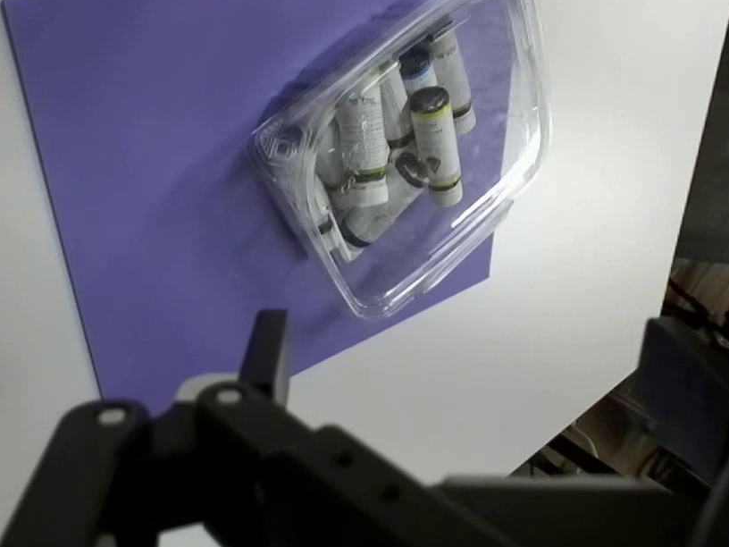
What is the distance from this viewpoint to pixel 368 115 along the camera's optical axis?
34.1 cm

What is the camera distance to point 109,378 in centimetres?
35.4

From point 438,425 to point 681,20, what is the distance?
433mm

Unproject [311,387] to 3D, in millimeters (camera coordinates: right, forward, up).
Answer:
(-38, 471, -82)

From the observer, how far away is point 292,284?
0.417 metres

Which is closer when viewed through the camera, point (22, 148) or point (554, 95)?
point (22, 148)

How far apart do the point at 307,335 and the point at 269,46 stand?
193mm

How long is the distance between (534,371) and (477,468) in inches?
4.73

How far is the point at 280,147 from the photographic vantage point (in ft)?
0.983

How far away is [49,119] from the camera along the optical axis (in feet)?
0.921

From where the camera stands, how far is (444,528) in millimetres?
77

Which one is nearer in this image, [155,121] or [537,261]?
[155,121]

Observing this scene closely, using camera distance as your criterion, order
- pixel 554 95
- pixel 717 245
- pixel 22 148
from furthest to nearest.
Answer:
1. pixel 717 245
2. pixel 554 95
3. pixel 22 148

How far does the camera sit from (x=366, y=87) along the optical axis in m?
0.312

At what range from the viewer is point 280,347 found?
0.453 feet

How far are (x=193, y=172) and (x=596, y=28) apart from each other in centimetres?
35.9

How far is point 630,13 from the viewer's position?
0.545 m

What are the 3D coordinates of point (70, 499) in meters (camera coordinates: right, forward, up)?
(-0.040, 0.088, -0.031)

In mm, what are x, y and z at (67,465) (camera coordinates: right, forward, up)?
(-43, 95, -28)

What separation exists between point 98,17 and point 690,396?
0.266 metres

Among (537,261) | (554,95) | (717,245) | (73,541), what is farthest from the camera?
(717,245)

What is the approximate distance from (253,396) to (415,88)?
0.988ft

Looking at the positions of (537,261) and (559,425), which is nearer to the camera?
(537,261)
